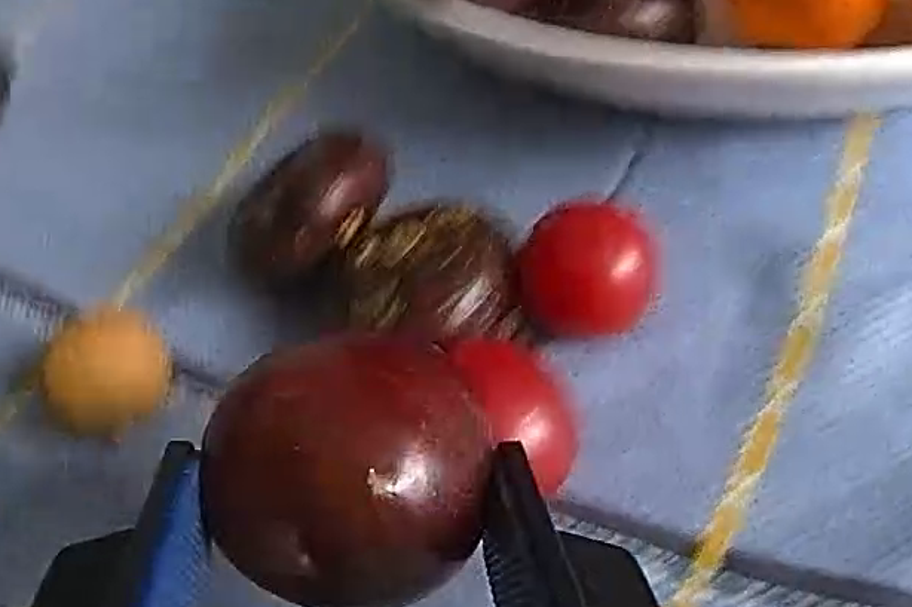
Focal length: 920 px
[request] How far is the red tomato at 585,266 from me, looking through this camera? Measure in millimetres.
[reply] 170 millimetres
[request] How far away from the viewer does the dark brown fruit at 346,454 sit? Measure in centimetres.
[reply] 11.1 centimetres
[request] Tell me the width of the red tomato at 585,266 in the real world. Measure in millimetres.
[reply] 27 millimetres
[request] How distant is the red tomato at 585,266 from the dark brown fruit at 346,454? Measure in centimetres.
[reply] 7.7 centimetres
